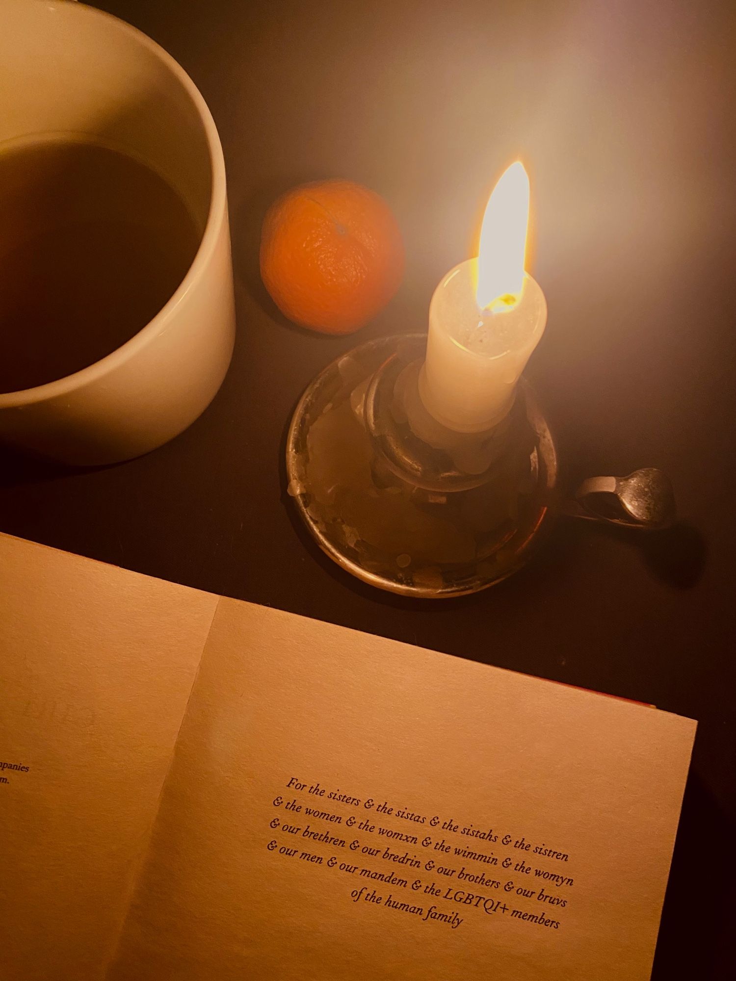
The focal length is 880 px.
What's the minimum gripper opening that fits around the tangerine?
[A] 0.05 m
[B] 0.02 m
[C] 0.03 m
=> [A]
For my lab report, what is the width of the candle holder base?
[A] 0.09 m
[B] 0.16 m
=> [A]
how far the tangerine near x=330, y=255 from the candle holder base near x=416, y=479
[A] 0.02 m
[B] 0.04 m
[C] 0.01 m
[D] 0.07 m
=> [D]
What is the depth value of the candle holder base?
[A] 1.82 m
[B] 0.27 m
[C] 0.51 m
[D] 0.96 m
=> [B]
